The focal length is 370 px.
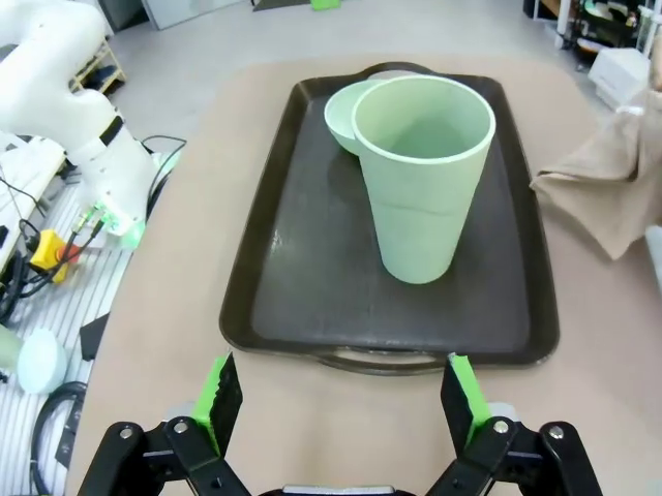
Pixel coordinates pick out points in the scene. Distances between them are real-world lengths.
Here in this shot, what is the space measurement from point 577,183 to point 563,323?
0.138 metres

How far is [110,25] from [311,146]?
16.860 ft

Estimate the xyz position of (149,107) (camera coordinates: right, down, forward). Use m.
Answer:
(-1.303, -1.078, 2.303)

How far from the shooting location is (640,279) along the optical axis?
0.290 metres

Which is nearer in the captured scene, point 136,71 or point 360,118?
point 360,118

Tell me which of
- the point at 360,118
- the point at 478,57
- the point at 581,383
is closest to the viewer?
the point at 360,118

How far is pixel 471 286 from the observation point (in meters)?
0.318

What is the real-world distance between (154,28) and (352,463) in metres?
4.689

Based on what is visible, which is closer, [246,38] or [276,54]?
[276,54]

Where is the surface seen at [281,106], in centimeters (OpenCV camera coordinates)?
(-7.3, -22.2, 51.2)

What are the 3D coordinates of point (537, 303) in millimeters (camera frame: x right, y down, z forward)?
(177, 38, 290)

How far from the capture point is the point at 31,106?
1.165 ft

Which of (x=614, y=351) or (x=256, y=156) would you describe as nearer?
(x=614, y=351)

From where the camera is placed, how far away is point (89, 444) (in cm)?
29.4

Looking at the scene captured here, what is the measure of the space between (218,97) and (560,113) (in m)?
0.525

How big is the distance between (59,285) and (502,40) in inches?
108.77

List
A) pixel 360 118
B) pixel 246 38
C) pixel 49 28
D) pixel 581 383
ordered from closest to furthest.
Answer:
1. pixel 360 118
2. pixel 581 383
3. pixel 49 28
4. pixel 246 38

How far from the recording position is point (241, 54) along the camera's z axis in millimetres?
2455

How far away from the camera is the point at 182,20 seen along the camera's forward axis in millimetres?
3264

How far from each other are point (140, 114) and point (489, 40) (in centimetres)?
250.0

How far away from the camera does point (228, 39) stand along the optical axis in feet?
8.762

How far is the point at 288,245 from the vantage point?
0.374 meters

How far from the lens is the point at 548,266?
0.292 meters
